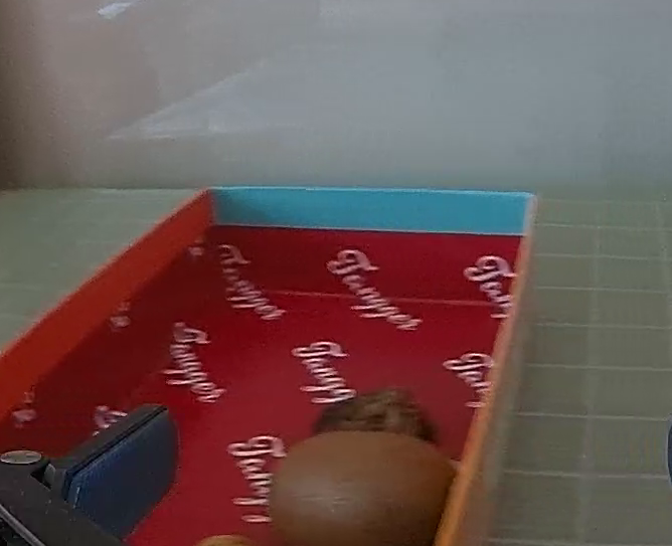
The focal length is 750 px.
**Question:** closest to cam between the point at 205,152 and the point at 385,486?
**Answer:** the point at 385,486

**Question:** So is the point at 502,262 further from the camera than 700 mm, would you say?
**Answer:** no

**Question:** Which object, the point at 397,336 or the point at 463,400, has more distance to the camera?
**Answer:** the point at 397,336

